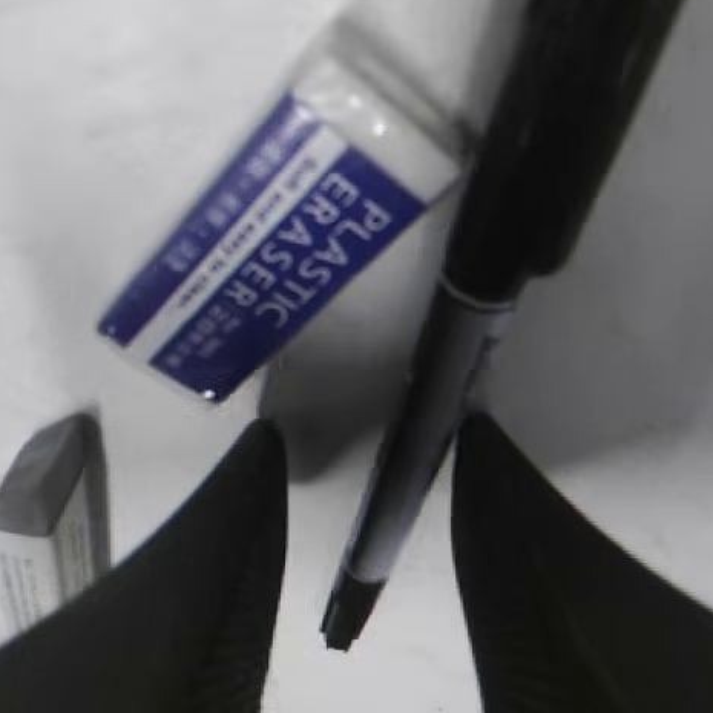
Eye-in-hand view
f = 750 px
To pick up the blue-and-white eraser located at (338, 169), how wide is it across? (in mm)

20 mm.

depth of the black pen located at (594, 34)
A) 154 mm
B) 73 mm

B

